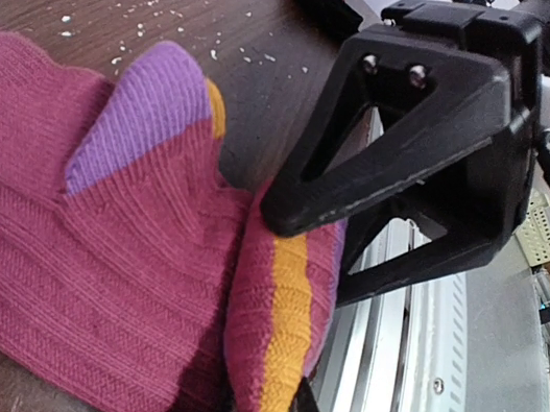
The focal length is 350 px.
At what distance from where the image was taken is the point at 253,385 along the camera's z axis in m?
0.07

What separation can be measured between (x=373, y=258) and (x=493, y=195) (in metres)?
0.08

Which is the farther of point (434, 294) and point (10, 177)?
point (434, 294)

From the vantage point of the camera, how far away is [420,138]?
85 mm

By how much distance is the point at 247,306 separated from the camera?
8.5cm

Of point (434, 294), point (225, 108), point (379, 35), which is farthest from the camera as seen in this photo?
point (434, 294)

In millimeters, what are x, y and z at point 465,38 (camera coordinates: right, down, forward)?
(62, -54, 94)

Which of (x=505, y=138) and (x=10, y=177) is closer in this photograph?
(x=10, y=177)

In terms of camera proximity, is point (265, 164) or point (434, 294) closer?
point (265, 164)

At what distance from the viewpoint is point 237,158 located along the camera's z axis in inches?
5.63

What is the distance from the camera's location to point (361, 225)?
0.14 meters

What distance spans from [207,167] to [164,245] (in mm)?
27

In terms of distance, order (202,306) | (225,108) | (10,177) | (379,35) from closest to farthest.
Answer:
1. (10,177)
2. (202,306)
3. (379,35)
4. (225,108)

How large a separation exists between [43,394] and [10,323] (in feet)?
0.07

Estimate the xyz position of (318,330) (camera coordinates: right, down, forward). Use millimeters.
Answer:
(11, 32, 86)

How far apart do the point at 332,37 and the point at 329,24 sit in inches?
0.53

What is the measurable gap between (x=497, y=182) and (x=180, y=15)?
16.4cm

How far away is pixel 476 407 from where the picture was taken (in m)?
0.20

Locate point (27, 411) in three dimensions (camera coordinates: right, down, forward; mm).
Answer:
(-58, 49, 59)

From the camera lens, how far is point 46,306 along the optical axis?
64mm

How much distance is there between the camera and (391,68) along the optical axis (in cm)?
10.2

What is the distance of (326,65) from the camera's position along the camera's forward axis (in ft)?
0.82

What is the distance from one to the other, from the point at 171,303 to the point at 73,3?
5.13 inches
